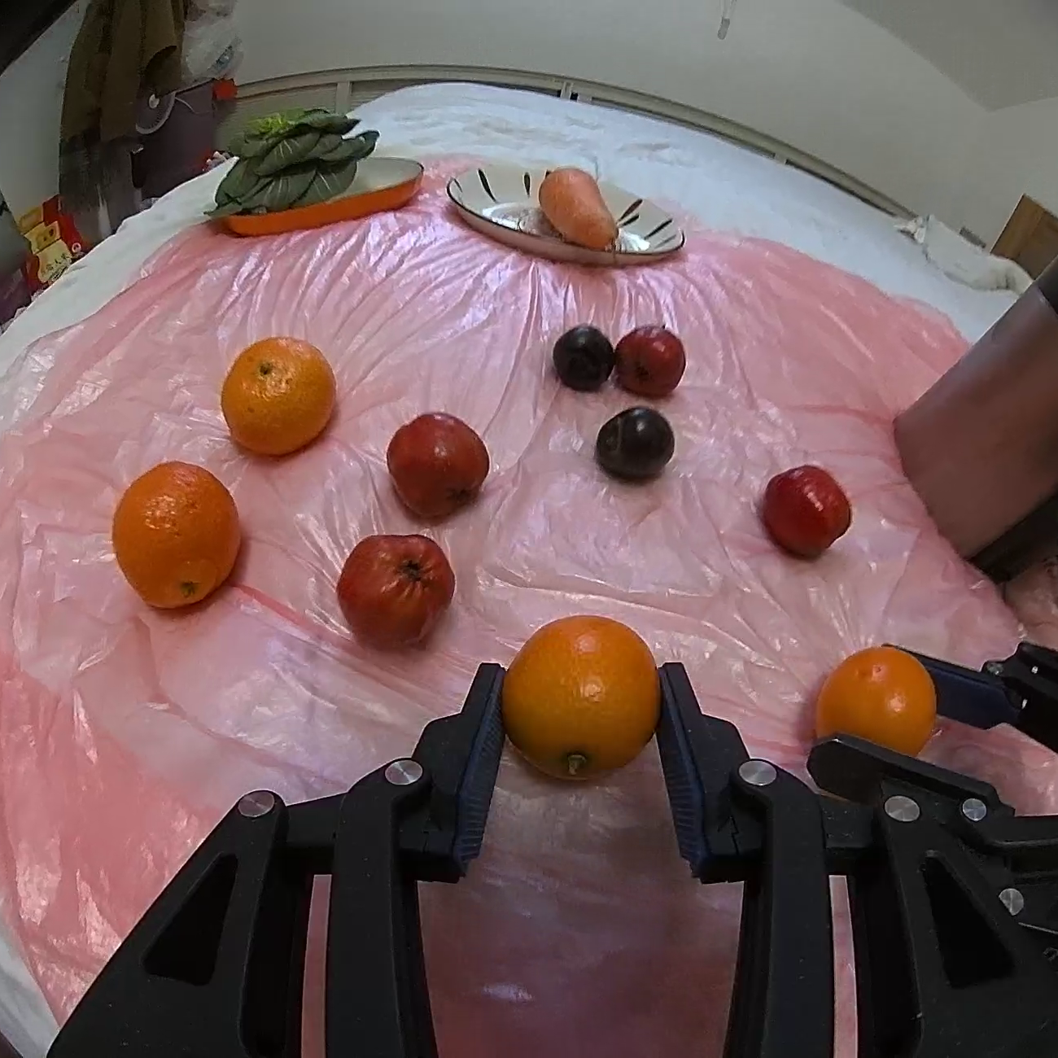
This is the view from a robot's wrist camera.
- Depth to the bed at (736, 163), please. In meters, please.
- Estimated at 0.74 m.
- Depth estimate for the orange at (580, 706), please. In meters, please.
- Close to 0.10 m.
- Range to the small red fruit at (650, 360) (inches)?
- It's 8 in away.
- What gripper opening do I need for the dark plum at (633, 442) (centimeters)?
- That'd be about 3 cm.
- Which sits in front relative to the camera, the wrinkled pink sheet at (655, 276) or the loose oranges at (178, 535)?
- Pretty sure it's the loose oranges.
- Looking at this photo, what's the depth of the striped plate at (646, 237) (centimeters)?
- 36 cm, roughly.
